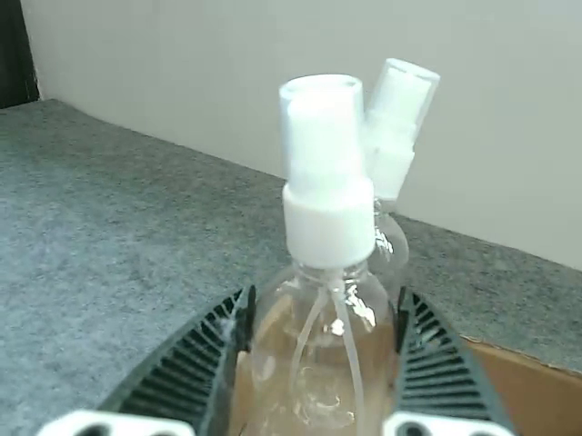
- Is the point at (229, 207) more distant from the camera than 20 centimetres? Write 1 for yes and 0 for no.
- 1
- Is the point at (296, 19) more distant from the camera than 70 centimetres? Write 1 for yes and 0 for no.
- 0
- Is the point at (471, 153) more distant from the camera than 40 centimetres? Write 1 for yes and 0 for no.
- 0
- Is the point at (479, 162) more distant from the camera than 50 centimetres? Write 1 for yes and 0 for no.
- 0
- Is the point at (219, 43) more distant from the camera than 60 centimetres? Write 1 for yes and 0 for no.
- 0
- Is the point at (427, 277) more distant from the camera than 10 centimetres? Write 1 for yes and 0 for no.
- 1
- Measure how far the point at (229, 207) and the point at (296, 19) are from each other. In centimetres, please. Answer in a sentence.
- In the real scene, the point at (229, 207) and the point at (296, 19) are separated by 16.5 centimetres, point to point.
